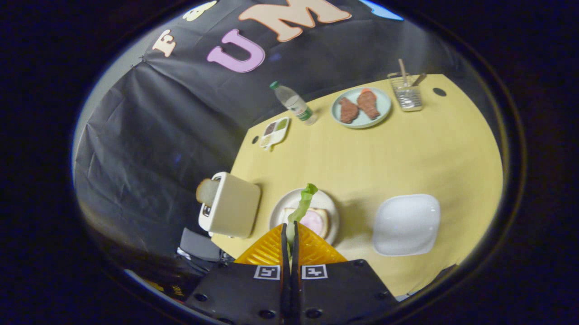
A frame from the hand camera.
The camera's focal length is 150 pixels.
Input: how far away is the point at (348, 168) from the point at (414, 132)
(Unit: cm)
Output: 22.3 cm
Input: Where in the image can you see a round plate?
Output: (325, 201)
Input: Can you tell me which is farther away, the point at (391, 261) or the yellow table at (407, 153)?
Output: the yellow table at (407, 153)
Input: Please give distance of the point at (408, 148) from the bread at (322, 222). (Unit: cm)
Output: 29.5 cm
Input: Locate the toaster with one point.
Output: (233, 210)
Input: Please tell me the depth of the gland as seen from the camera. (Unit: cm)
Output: not in the image
